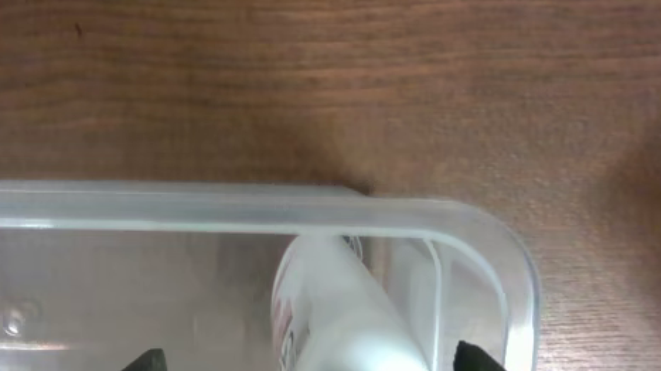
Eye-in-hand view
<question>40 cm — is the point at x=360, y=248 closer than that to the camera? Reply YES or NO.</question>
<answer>YES</answer>
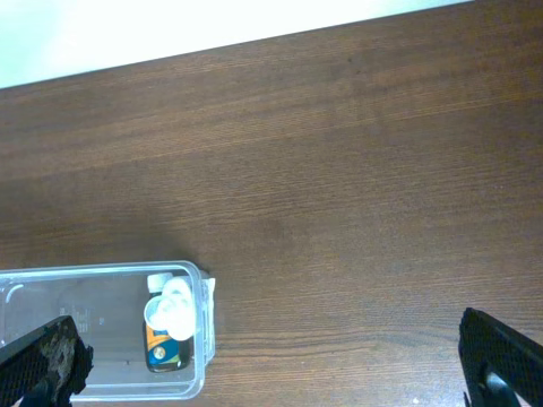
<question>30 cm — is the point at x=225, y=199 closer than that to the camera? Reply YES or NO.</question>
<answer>NO</answer>
